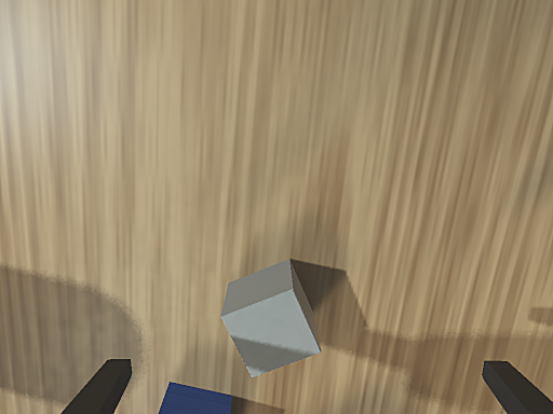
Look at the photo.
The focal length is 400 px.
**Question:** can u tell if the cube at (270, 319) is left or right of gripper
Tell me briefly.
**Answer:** The cube at (270, 319) lies to the gripper's left.

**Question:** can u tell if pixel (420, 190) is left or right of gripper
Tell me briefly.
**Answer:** Pixel (420, 190) lies to the gripper's right.

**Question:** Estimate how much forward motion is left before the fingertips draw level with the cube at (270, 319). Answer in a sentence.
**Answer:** In the gripper's forward direction, the gap from the tips to the cube at (270, 319) measures 22mm.

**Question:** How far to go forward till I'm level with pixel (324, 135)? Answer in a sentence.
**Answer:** To be level with pixel (324, 135), the gripper must still advance 51mm.

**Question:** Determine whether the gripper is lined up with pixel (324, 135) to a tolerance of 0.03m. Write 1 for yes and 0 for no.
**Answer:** 0

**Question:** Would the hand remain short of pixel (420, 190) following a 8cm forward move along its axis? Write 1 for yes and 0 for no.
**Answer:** 0

